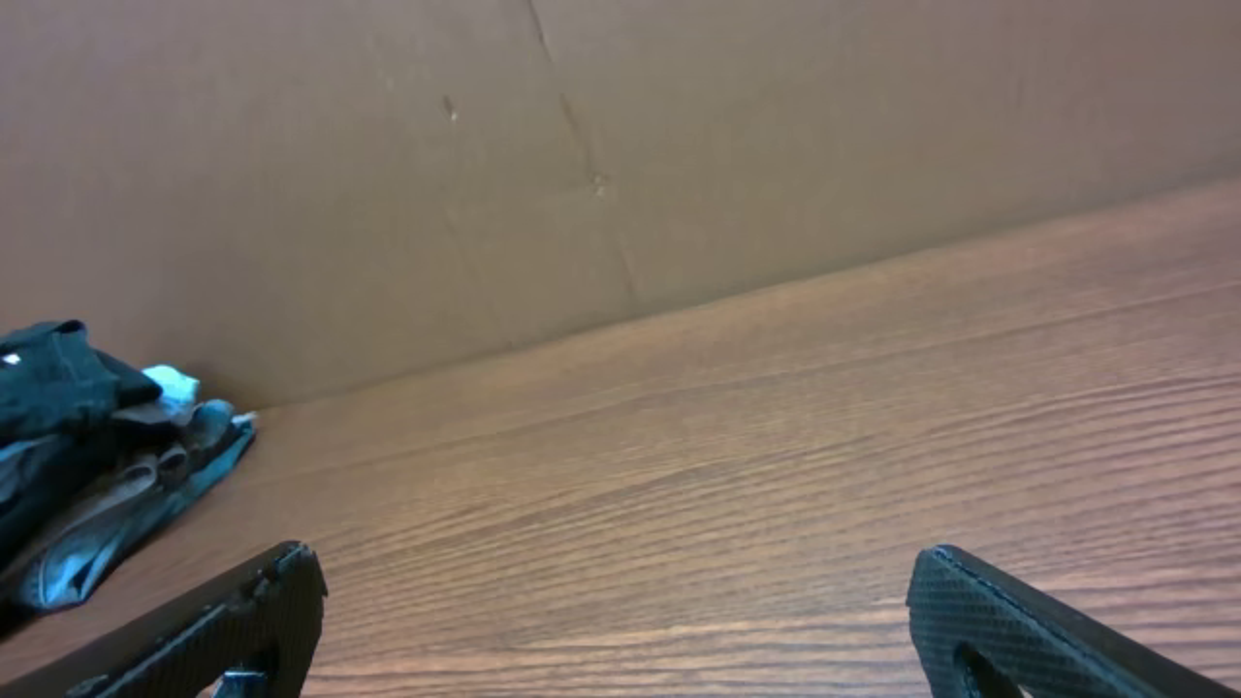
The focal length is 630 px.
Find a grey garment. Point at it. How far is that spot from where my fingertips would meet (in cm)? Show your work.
Where the fingertips would meet: pixel (613, 577), depth ≈ 9.5 cm
Grey garment: pixel (140, 497), depth ≈ 54.2 cm
Forward = object depth − fingertip depth = 54.2 − 9.5 = 44.7 cm
Right of the fingertips ≈ -41.3 cm
Down from the fingertips ≈ 9.7 cm
Total distance = √(forward² + right² + down²) = √(44.7² + (-41.3)² + 9.7²) = 61.6 cm
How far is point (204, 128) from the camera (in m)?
0.58
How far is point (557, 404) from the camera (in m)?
0.54
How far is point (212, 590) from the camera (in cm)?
7.4
